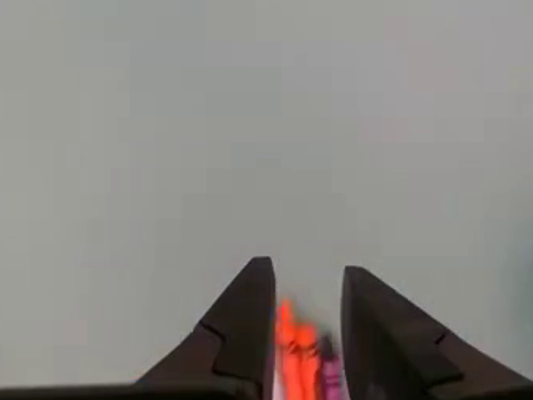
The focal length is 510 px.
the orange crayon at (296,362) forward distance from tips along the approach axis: 6.0 cm.
